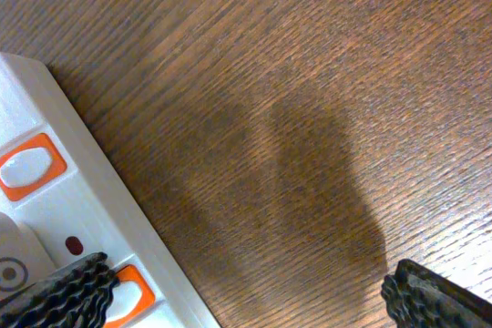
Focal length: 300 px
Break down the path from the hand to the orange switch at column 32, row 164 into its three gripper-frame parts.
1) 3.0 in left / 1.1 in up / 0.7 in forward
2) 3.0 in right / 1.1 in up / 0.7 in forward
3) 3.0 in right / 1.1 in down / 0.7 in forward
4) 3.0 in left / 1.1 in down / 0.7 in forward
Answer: 1
